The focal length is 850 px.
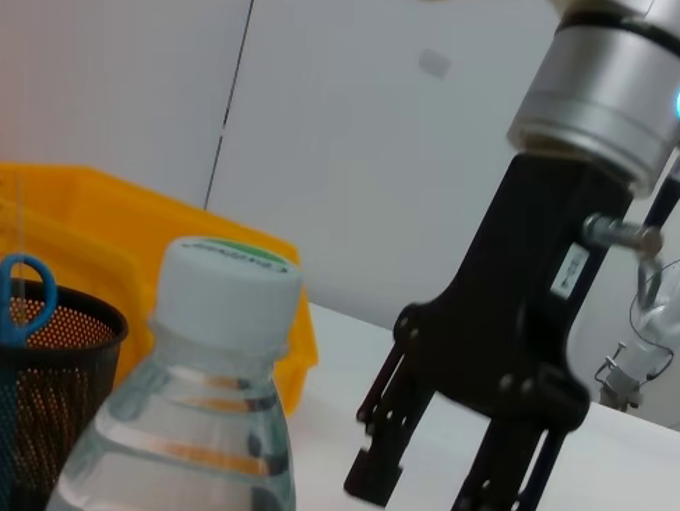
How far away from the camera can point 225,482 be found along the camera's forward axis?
0.189 meters

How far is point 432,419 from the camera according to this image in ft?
2.071

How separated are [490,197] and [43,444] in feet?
1.962

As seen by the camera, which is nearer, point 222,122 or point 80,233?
point 80,233

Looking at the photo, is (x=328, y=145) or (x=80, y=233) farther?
(x=328, y=145)

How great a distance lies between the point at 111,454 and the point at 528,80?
2.302ft

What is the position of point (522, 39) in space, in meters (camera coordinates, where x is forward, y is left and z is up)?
(0.810, -0.174, 0.205)

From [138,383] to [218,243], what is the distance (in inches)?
1.44

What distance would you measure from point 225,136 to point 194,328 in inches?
28.91

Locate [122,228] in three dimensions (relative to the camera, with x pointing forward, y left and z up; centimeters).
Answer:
(55.8, 14.4, 1.8)

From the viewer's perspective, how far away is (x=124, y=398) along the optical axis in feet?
0.633

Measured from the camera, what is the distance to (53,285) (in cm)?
36.3

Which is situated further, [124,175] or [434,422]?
[124,175]

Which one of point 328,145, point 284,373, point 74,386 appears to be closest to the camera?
point 74,386

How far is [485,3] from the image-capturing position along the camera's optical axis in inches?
31.96

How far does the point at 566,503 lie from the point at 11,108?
44.5 cm

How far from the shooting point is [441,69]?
0.832 m

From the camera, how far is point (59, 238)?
41.4 centimetres

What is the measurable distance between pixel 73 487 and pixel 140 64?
22.23 inches

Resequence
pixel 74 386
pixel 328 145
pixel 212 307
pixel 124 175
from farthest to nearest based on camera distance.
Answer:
1. pixel 328 145
2. pixel 124 175
3. pixel 74 386
4. pixel 212 307

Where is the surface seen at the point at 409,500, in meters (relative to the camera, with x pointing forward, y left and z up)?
(0.501, -0.040, -0.142)

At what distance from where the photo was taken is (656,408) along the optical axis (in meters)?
2.300

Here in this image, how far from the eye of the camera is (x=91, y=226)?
0.570 m
